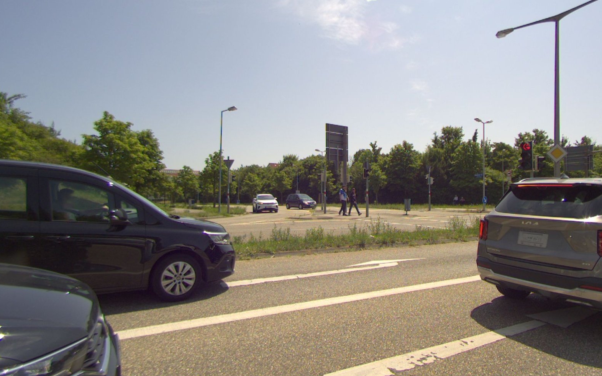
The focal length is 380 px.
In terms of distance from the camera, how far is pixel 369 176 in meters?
57.1

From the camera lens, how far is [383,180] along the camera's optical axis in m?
61.6

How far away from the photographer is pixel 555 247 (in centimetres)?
388

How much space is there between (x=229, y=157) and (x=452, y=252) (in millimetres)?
22328

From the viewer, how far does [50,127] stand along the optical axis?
4072 centimetres

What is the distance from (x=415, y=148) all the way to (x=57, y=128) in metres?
52.0

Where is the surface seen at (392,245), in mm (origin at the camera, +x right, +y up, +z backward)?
(2486, -1487, -10041)

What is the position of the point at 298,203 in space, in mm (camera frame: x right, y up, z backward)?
(-202, -1534, -39284)

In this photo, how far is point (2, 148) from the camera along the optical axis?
22.2 m

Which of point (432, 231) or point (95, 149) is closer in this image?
point (432, 231)

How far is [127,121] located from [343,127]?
54.1 ft

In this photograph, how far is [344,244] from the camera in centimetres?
950

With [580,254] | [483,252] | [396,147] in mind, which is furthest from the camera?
[396,147]

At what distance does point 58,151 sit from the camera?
33.2 metres

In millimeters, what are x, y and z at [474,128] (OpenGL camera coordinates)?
(31150, 10252, -65547)

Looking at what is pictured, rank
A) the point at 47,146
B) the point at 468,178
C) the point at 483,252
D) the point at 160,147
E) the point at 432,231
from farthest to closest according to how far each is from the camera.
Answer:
the point at 468,178, the point at 160,147, the point at 47,146, the point at 432,231, the point at 483,252

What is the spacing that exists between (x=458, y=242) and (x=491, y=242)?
20.4ft

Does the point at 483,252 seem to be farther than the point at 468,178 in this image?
No

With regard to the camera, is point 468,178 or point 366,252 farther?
point 468,178

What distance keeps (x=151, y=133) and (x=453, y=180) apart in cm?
4137

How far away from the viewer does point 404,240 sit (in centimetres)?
1048

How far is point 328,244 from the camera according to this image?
31.2ft

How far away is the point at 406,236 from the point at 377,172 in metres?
47.1
